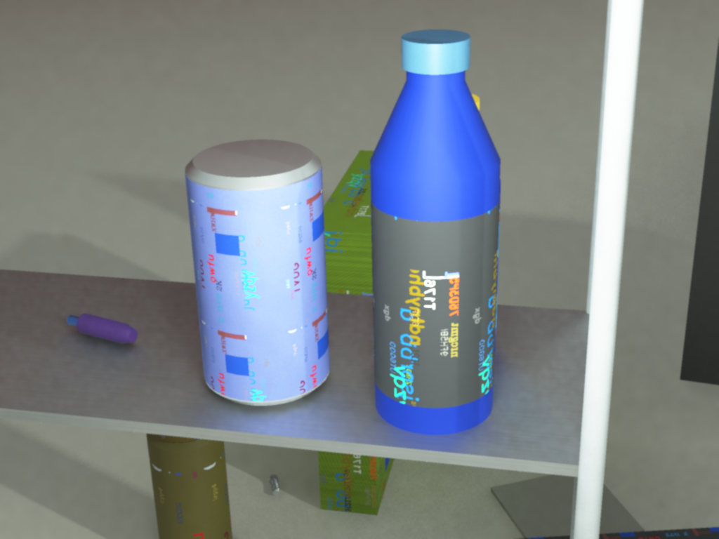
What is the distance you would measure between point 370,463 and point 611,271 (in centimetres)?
54.2

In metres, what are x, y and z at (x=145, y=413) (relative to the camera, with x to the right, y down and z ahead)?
(-0.107, 0.072, 0.541)

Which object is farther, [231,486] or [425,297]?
[231,486]

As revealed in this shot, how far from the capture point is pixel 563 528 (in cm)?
94.3

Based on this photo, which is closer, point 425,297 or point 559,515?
point 425,297

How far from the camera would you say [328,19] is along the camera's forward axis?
302.2cm

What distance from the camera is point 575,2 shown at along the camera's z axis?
10.375ft

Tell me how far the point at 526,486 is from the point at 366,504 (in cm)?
15.2

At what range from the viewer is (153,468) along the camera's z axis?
87.3 cm

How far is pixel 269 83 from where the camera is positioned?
2.38 metres

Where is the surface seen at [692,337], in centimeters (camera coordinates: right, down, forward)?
(31.2, 6.3, 100.9)

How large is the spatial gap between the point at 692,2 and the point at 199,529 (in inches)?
105.44

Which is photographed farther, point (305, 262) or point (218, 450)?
point (218, 450)

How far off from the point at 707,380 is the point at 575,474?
22.69 inches

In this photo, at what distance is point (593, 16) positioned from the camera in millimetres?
2971

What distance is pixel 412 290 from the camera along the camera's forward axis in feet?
1.60

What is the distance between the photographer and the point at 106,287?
679 mm
